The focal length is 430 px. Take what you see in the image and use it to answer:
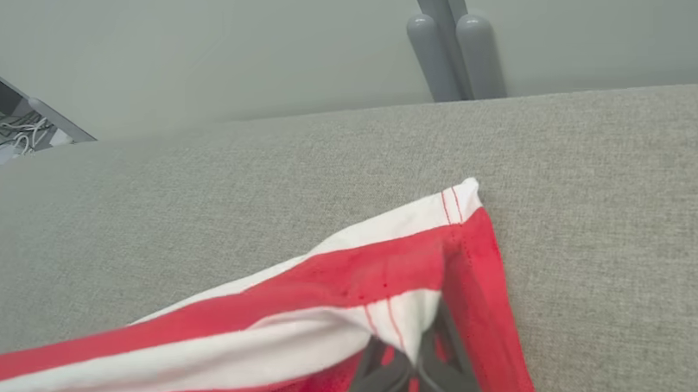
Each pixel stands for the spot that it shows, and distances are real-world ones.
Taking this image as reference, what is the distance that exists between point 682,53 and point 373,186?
0.393 m

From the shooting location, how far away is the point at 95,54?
2.779ft

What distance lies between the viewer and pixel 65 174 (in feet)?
1.413

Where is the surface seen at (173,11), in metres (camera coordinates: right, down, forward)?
(-0.243, -0.254, 0.685)

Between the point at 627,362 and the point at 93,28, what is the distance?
884mm

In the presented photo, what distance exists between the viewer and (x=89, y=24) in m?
0.777

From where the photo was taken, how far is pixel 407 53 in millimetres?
582

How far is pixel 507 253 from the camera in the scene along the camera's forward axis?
0.551ft

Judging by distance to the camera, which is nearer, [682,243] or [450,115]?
[682,243]

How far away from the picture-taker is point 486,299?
0.497 feet

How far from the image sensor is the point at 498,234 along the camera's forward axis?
0.577ft

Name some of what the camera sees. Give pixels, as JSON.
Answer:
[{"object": "garment", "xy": [199, 373]}]

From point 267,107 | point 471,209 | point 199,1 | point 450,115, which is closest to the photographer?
point 471,209

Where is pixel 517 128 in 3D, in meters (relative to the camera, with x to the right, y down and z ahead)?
(0.086, -0.035, 0.217)

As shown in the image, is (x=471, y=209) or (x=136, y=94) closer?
(x=471, y=209)

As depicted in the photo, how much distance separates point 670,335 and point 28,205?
496 mm

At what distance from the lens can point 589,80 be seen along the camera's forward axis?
0.481 meters

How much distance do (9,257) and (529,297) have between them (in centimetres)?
40.5
